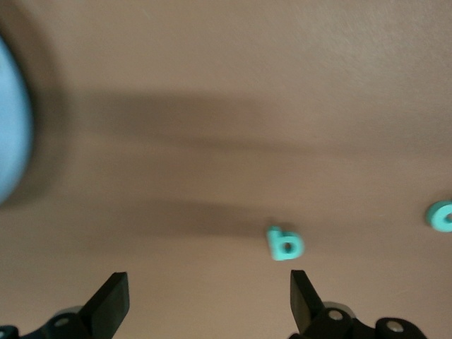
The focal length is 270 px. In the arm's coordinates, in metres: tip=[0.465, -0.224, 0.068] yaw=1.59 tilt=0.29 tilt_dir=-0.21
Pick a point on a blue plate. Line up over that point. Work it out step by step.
Blue plate: at (16, 113)
Going straight down, the gripper lands at: (221, 213)
Offset right in the image: about -0.152 m
Offset up in the image: about 0.088 m
Image right, in the arm's axes = (cos(yaw), sin(yaw)) = (cos(1.59), sin(1.59)) = (-0.019, 1.000)
Image up, in the arm's axes = (-sin(yaw), cos(yaw)) = (-1.000, -0.019)
Move = offset right * image right + offset up * image up = -0.152 * (-0.019, 1.000) + 0.088 * (-1.000, -0.019) = (-0.085, -0.154) m
New position = tip + move = (0.465, -0.224) + (-0.085, -0.154) = (0.380, -0.378) m
Distance to move = sqrt((-0.085)^2 + (-0.154)^2) = 0.176 m
Lined up already (within 0.02 m)? 0.176 >= 0.02, so no
